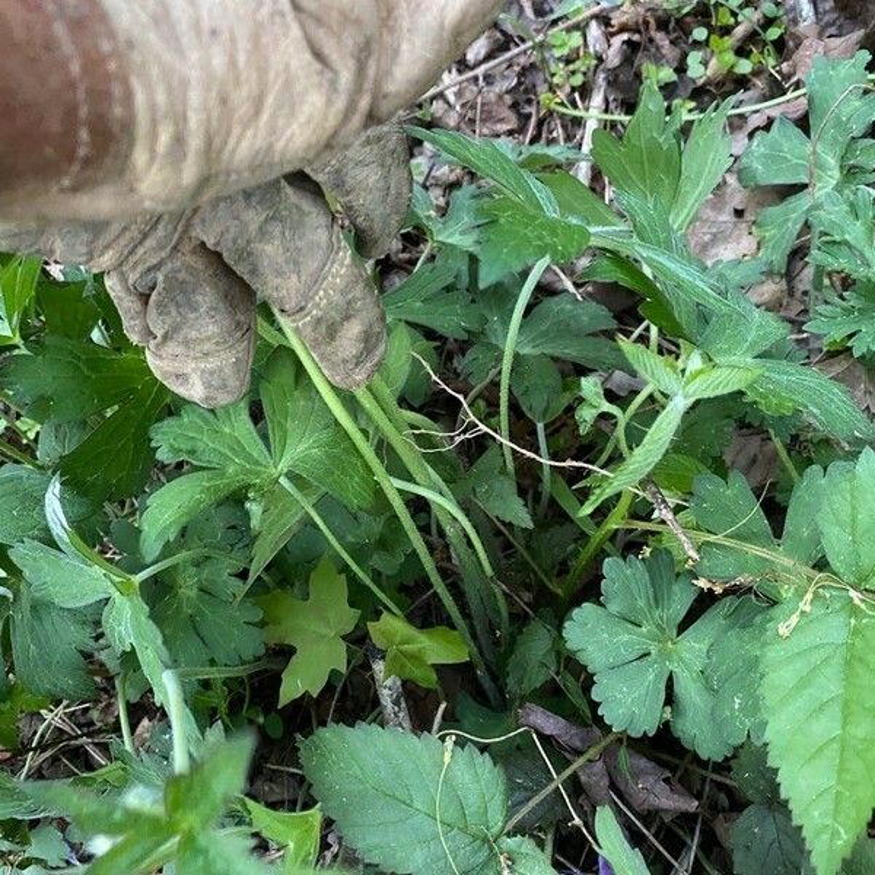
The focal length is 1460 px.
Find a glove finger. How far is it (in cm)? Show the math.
Position in the image: (302, 273)
Opposite edges: (238, 194), (378, 366)
Apparent size = √((378 - 238)² + (366 - 194)²) = 222 px
Real size ≈ 5.6 cm
Distance from the camera = focal length · real size / apparent size = 1460 · 5.6 / 222 = 36.8 cm
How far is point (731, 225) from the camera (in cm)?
61.8
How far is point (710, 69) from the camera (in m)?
0.635
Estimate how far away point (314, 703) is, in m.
0.550
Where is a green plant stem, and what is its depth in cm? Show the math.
Position in the image: (384, 486)
Opposite edges: (276, 314), (486, 675)
Apparent size = √((486 - 276)² + (675 - 314)²) = 418 px
Real size ≈ 12.7 cm
Distance from the camera = focal length · real size / apparent size = 1460 · 12.7 / 418 = 44.4 cm
